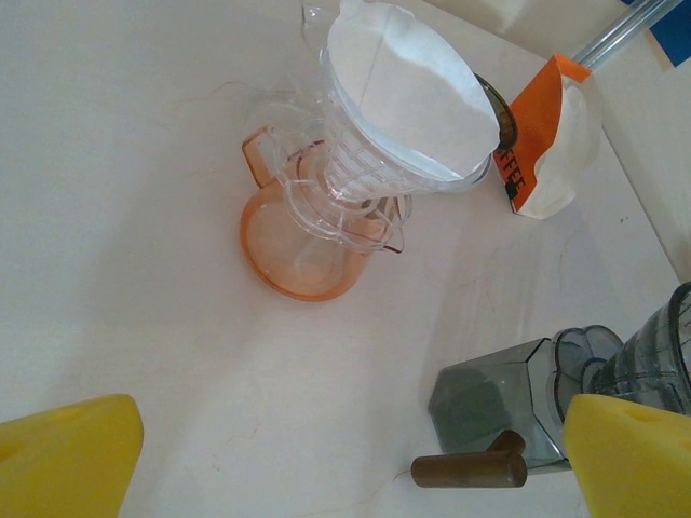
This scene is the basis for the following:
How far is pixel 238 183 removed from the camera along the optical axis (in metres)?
0.342

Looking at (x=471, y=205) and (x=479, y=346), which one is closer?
(x=479, y=346)

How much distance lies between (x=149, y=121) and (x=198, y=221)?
0.093 metres

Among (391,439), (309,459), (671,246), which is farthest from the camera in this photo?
(671,246)

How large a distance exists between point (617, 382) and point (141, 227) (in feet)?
0.990

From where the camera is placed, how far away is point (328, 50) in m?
0.188

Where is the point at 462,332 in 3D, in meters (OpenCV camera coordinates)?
(0.107, 0.069, 0.390)

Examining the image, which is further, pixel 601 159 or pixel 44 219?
pixel 601 159

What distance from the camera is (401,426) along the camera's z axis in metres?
0.318

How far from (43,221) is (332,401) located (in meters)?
0.221

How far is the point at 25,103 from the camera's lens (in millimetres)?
287

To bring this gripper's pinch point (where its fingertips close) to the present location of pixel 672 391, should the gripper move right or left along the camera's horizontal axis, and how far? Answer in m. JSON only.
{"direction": "right", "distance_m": 0.148}

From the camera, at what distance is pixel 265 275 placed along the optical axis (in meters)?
0.310

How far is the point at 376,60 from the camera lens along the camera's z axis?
0.690 feet

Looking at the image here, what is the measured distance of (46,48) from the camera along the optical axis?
313 millimetres

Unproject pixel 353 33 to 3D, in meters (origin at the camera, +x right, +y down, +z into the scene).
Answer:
(0.004, -0.109, 0.205)

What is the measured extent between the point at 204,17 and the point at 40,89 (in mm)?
176

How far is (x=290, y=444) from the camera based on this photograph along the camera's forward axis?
27.4cm

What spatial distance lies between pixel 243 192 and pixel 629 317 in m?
0.507

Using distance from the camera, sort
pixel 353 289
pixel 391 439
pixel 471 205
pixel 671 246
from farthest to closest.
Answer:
pixel 671 246 > pixel 471 205 > pixel 353 289 > pixel 391 439

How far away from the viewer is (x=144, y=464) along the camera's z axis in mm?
232

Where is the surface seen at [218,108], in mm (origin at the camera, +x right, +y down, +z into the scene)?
(-110, -130, 366)

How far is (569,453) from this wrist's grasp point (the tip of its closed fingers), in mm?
48

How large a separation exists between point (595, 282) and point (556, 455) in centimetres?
35.7

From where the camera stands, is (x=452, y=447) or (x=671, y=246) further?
(x=671, y=246)

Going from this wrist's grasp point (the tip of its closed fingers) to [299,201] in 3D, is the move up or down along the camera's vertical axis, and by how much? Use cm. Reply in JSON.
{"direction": "up", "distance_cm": 6.9}

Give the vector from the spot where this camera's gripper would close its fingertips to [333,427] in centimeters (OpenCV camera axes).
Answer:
(-1.0, 8.2, 19.9)
